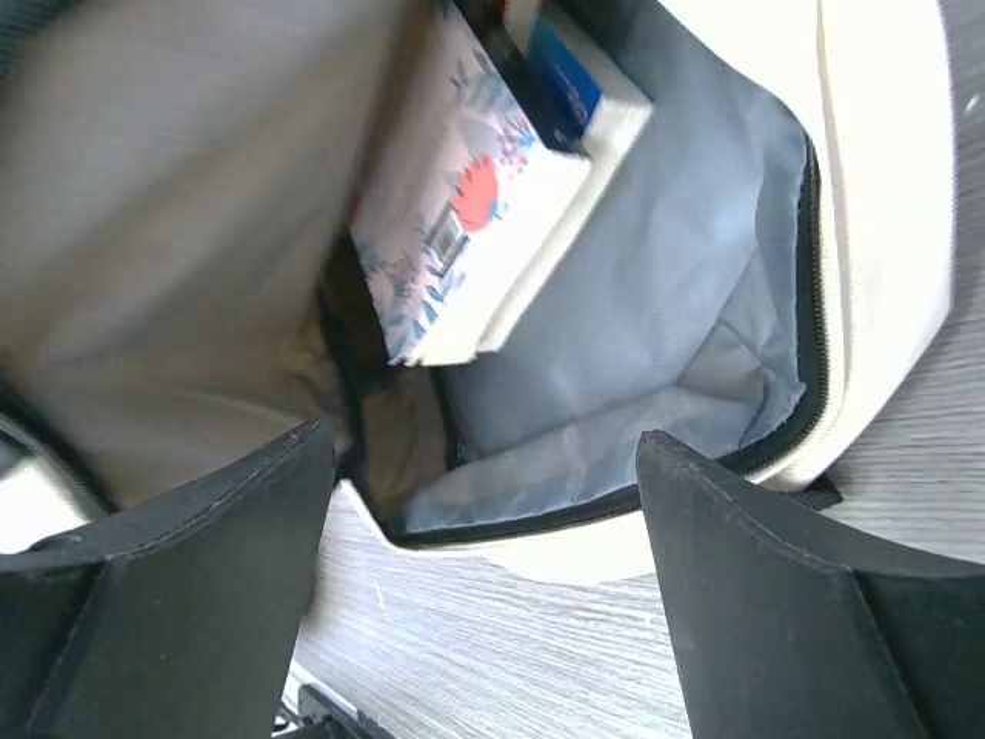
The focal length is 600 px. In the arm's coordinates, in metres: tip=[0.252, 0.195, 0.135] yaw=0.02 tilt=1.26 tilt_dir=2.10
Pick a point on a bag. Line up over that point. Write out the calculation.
Bag: at (750, 291)
Going straight down, the gripper lands at: (725, 440)
Gap right in the image ≈ 0.004 m
Gap up in the image ≈ 0.052 m
Image right, in the arm's axes = (cos(yaw), sin(yaw)) = (cos(0.02), sin(0.02)) = (1.000, 0.020)
Image up, in the arm's axes = (-sin(yaw), cos(yaw)) = (-0.020, 1.000)
Move = gap right × image right + gap up × image up = 0.004 × (1.000, 0.020) + 0.052 × (-0.020, 1.000) = (0.003, 0.052) m
New position = tip + move = (0.252, 0.195) + (0.003, 0.052) = (0.255, 0.247) m
Length of the move = √(0.003² + 0.052²) = 0.052 m
Lined up before moving (within 0.02 m)? 0.052 ≥ 0.02, so no
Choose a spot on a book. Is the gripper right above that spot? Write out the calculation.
Book: at (579, 70)
Going straight down, the gripper lands at: (725, 440)
Gap right in the image ≈ -0.053 m
Gap up in the image ≈ 0.154 m
Image right, in the arm's axes = (cos(yaw), sin(yaw)) = (cos(0.02), sin(0.02)) = (1.000, 0.020)
Image up, in the arm's axes = (-sin(yaw), cos(yaw)) = (-0.020, 1.000)
Move = gap right × image right + gap up × image up = -0.053 × (1.000, 0.020) + 0.154 × (-0.020, 1.000) = (-0.056, 0.153) m
New position = tip + move = (0.252, 0.195) + (-0.056, 0.153) = (0.196, 0.348) m
Length of the move = √((-0.056)² + 0.153²) = 0.163 m
Lined up (within 0.02 m)? 0.163 ≥ 0.02, so no
